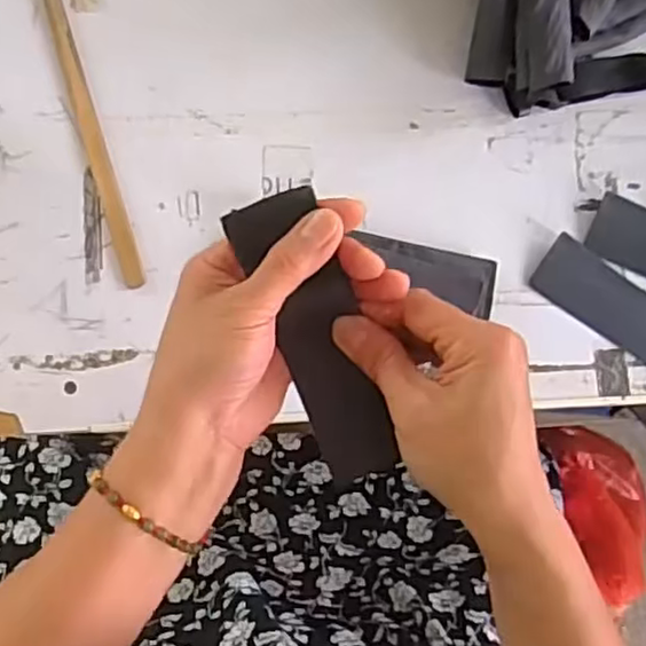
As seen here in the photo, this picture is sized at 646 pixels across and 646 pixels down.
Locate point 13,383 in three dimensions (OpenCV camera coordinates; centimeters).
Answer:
(-20.0, 3.9, 45.4)

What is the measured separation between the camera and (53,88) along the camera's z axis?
1.642 feet

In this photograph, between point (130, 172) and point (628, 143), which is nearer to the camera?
point (130, 172)

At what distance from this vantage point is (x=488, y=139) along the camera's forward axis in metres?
0.547

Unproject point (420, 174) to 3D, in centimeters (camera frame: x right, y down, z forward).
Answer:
(6.5, -10.1, 53.3)

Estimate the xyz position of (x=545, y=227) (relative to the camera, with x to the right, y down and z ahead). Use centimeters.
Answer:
(15.0, -6.4, 53.5)

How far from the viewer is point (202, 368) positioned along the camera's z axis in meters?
0.330

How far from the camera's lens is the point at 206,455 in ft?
1.105

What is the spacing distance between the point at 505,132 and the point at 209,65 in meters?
0.213

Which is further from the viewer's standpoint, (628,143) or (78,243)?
(628,143)

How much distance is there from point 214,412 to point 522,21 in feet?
1.154

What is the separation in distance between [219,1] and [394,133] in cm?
15.3

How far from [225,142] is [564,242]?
24.4cm

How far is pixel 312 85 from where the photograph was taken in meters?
0.529

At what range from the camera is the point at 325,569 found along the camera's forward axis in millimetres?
677

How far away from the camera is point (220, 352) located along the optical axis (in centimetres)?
33.0

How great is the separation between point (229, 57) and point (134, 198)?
12.0 cm

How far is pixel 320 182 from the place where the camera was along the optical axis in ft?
1.714

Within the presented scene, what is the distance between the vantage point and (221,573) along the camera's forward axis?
0.509 m

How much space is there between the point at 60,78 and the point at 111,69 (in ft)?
0.117
